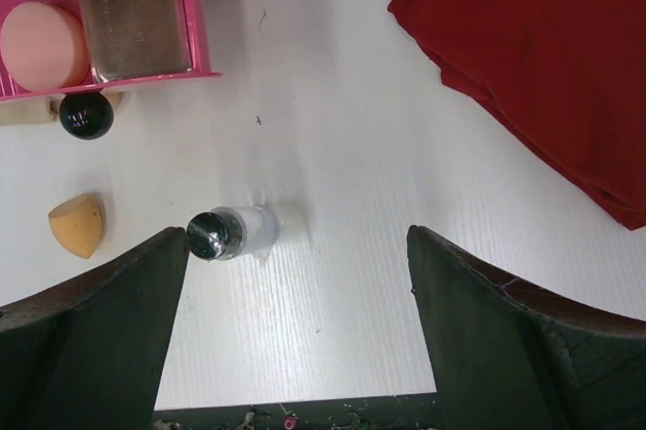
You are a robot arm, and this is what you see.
(1) Would a 0.09 m advance of the TCP along its approach vector fall short of the black knob seen at <84, 108>? Write 1 for yes and 0 for no.
Solution: 1
(2) How far would the fingers have to move in a straight line to touch the bottle seen at <235, 230> in metres? Number only.
Solution: 0.131
(3) For the black knob seen at <84, 108>, what's the left/right correction for the gripper in metres?
Solution: 0.124 left
